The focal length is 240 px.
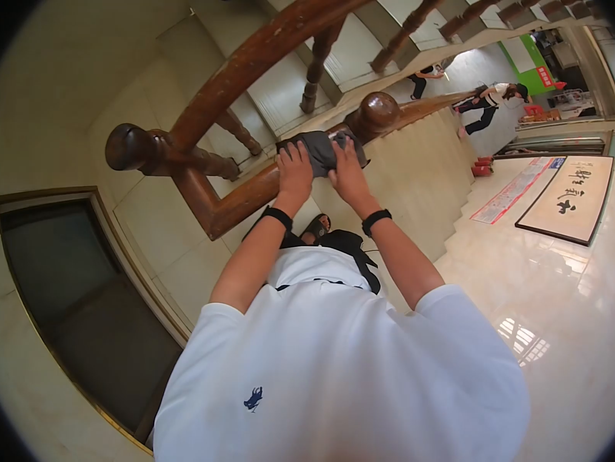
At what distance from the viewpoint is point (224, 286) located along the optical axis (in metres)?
0.335

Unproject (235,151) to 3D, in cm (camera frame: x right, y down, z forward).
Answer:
(-34.9, -38.4, 106.6)

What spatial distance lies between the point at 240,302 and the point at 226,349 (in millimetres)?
86

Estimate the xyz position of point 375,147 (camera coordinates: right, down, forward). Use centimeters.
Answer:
(46.9, -58.3, 152.2)

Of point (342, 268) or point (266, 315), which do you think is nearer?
point (266, 315)

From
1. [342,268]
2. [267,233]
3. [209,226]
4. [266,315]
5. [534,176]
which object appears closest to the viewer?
[266,315]

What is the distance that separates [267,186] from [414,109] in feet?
2.102

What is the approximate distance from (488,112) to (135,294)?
13.000 ft

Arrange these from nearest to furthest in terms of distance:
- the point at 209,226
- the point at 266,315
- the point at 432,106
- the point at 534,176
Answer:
1. the point at 266,315
2. the point at 209,226
3. the point at 432,106
4. the point at 534,176

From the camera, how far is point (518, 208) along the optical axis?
1.403 metres

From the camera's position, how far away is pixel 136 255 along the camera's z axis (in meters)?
1.289

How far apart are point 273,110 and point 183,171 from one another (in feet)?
1.876

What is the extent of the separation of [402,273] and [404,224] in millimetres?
1255

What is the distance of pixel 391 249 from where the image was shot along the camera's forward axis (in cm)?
42.9

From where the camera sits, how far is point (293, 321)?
30.0 cm

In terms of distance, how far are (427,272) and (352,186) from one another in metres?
0.247

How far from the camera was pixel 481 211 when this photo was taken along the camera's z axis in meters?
1.837

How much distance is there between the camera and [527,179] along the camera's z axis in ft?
5.087

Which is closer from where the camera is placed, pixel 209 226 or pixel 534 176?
pixel 209 226

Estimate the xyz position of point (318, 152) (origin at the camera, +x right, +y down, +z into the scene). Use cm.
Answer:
(2.4, -18.0, 52.1)

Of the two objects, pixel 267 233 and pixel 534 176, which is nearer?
pixel 267 233

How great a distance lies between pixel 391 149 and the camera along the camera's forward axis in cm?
160.2

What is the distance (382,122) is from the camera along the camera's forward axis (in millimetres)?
440
